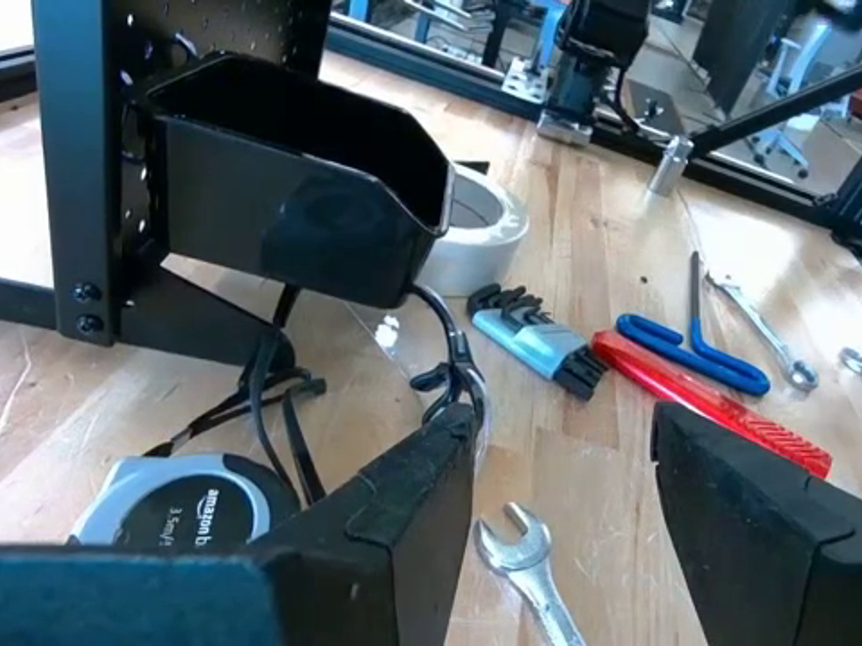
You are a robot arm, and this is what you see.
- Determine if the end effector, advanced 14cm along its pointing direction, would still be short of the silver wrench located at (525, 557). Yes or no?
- No
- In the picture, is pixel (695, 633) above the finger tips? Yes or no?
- No
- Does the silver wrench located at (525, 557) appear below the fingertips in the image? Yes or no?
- Yes
